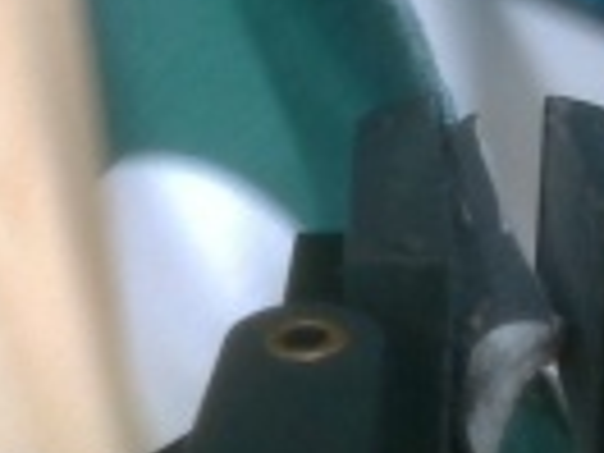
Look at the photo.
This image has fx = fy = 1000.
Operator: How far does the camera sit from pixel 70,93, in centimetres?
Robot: 20.6 cm
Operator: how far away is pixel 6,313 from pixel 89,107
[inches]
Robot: 1.7 in
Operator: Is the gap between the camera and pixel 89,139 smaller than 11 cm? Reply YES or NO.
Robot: NO
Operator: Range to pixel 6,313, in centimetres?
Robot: 19.0 cm
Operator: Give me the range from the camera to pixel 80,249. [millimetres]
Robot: 194 mm
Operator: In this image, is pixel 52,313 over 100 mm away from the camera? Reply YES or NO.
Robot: YES
